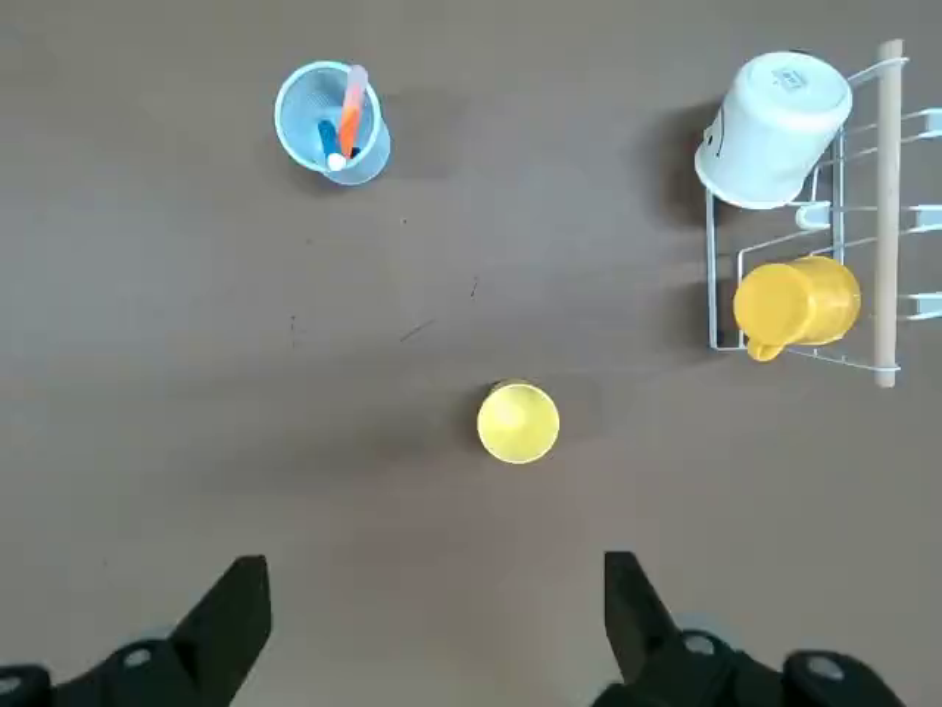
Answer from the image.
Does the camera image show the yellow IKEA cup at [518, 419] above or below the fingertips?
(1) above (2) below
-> (1)
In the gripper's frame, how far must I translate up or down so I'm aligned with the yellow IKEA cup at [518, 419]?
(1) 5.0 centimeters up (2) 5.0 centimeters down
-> (2)
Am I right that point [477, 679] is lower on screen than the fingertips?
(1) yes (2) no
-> (1)
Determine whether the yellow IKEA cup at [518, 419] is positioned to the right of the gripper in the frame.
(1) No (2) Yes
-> (2)
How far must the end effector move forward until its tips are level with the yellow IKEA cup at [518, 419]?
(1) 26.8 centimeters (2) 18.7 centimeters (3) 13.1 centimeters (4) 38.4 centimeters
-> (4)
